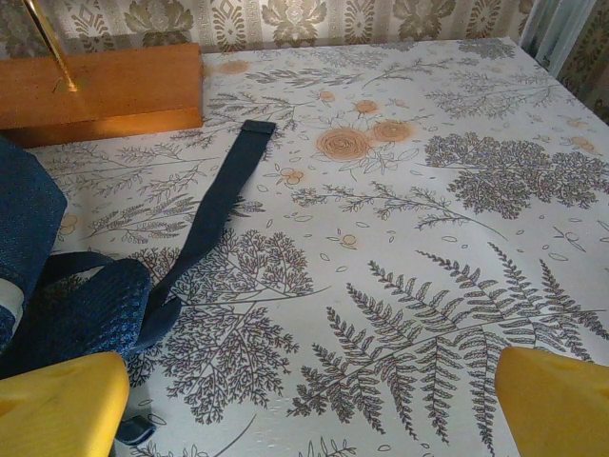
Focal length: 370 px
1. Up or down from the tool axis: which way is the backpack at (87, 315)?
down
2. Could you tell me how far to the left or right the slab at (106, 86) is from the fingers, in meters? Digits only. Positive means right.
-0.168
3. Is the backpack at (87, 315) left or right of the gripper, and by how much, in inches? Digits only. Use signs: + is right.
-3.4
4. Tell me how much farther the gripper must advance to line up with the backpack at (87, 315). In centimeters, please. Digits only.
4.8
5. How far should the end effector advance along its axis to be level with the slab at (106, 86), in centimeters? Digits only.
26.1
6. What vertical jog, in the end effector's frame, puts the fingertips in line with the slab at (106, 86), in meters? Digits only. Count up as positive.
0.049
